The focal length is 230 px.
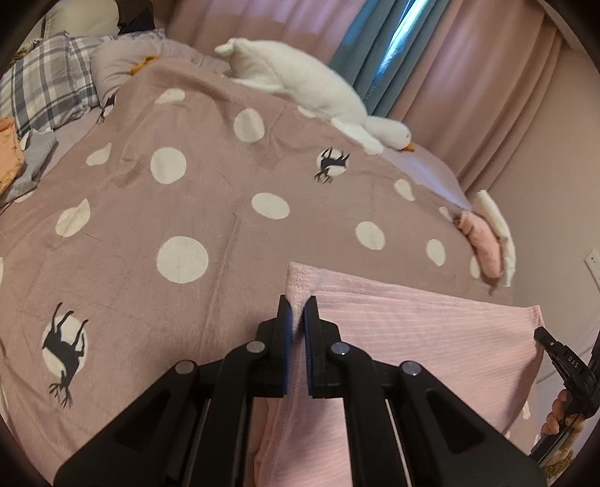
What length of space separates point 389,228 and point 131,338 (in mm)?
479

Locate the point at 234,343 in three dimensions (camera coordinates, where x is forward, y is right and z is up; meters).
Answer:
(0.214, -0.068, -0.101)

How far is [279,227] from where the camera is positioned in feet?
1.187

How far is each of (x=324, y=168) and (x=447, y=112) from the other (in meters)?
1.075

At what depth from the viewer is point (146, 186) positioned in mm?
293

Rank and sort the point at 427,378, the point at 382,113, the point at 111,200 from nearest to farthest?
the point at 427,378
the point at 111,200
the point at 382,113

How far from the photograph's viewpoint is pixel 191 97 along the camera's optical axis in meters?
0.352

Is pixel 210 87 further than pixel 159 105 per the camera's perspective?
Yes

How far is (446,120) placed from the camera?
0.965 m

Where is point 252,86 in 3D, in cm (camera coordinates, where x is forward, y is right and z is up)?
(43.1, -11.1, 36.6)

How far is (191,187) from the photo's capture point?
0.335 metres

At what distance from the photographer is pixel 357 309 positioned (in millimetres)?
147

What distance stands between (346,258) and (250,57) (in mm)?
515

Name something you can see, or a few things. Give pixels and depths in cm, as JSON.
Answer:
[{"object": "white plush goose", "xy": [311, 94], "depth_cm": 49.9}, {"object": "pink ribbed garment", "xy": [413, 337], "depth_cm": 15.4}, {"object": "mauve blanket", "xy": [188, 210], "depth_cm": 30.6}]

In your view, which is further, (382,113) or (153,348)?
(382,113)

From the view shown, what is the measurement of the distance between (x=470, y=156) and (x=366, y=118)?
88.1cm

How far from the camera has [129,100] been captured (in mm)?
314

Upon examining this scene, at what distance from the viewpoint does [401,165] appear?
716 mm
